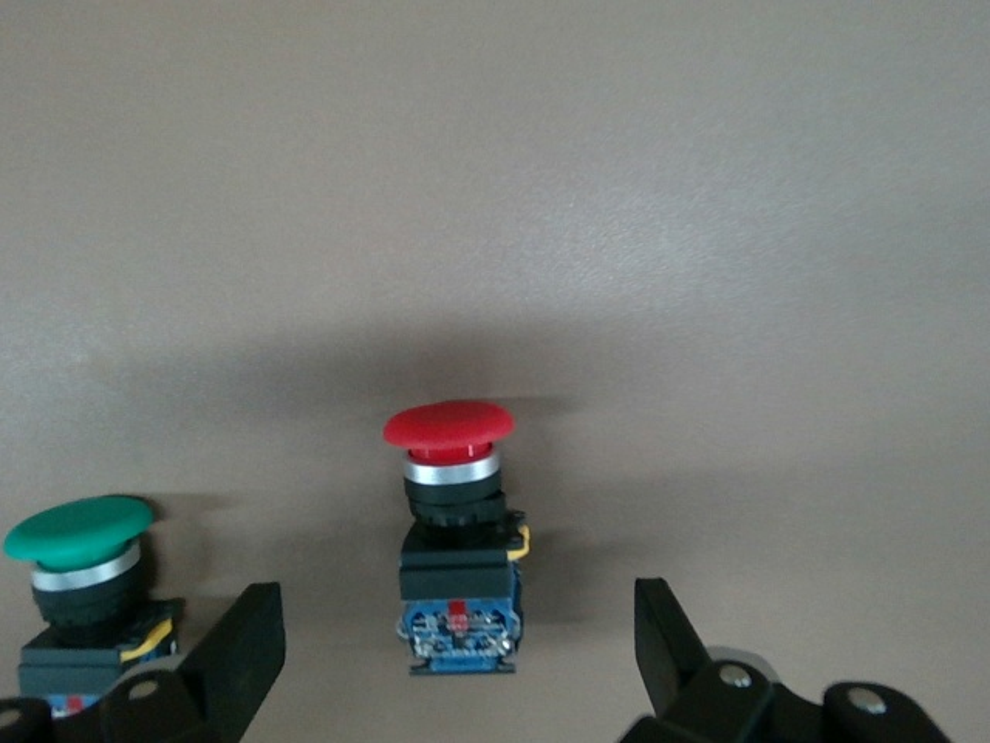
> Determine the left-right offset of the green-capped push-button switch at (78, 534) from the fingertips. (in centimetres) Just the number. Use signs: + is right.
-12.1
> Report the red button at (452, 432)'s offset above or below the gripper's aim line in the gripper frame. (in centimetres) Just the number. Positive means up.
4.0
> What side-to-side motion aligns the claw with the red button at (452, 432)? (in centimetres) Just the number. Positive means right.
-0.3
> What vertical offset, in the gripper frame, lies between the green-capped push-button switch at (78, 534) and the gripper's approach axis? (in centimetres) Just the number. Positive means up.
0.7
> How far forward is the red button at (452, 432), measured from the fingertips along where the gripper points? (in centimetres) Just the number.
1.9
